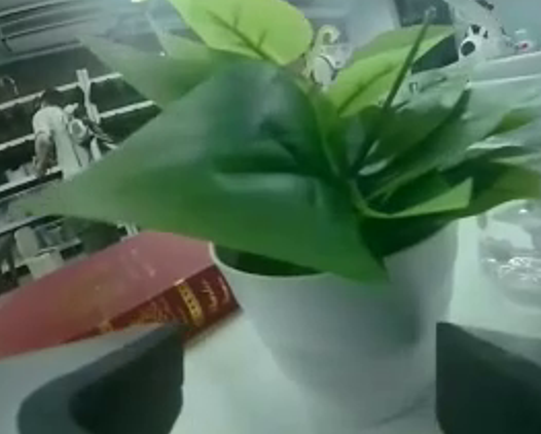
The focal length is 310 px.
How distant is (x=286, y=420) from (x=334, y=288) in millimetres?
98

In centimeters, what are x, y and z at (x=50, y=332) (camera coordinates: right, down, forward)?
(-15.4, 8.3, 19.4)

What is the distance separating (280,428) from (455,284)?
0.149 m

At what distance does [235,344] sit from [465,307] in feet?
0.512

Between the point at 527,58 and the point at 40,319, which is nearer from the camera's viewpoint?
the point at 527,58

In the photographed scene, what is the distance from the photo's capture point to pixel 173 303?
21.8 centimetres

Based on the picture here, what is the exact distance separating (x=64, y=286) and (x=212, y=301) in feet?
0.498

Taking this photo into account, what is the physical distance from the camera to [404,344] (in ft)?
0.356

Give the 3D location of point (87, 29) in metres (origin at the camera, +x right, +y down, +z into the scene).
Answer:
(-2.303, -2.205, 3.135)

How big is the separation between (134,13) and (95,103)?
1.304 metres

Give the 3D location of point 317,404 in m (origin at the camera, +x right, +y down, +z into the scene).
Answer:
(0.023, 0.097, 0.149)

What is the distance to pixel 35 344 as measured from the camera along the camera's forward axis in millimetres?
181

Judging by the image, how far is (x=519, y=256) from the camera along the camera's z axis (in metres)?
0.157

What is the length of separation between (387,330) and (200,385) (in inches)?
5.33

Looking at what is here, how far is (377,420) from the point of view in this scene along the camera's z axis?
0.130 meters

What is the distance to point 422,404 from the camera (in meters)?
0.129

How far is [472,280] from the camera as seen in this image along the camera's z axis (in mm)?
195

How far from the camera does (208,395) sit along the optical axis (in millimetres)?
177

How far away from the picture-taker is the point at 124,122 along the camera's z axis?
338.8cm
